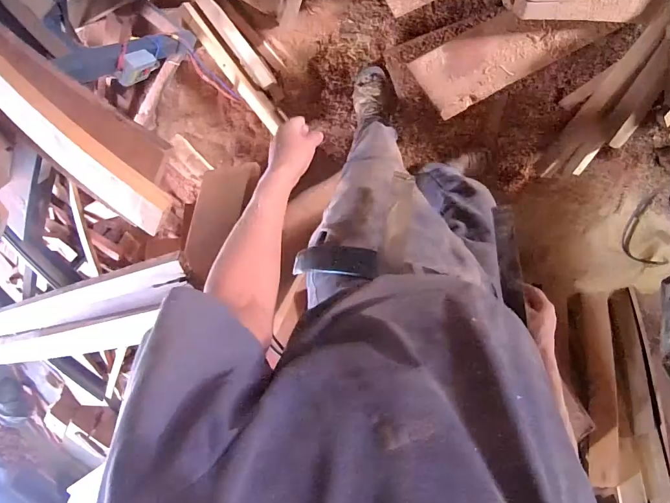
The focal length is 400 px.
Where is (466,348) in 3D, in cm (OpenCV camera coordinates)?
(10.9, 8.5, 32.1)

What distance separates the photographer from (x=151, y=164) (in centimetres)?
56.7

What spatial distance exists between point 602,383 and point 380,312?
1.28 metres

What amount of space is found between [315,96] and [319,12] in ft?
0.91

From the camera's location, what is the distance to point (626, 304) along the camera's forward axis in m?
1.20

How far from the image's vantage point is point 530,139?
1.20 m

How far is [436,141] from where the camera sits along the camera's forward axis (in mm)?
1292

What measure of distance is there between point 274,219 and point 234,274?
0.339ft

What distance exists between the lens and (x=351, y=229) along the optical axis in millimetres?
543

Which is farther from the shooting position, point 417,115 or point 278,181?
point 417,115

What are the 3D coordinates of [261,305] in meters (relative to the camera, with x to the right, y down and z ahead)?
(-0.078, 0.056, 0.411)

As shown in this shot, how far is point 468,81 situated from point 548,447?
878 mm

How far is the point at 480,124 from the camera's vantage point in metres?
1.25

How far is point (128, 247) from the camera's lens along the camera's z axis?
5.481 ft

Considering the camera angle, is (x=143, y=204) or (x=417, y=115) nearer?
(x=143, y=204)

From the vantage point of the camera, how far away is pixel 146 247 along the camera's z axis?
1.59 meters

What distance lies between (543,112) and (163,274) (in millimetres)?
1229

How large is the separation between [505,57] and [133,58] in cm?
90.2

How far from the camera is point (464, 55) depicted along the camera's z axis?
0.86 metres

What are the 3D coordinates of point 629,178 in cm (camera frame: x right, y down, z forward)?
(102.1, -23.4, 110.0)
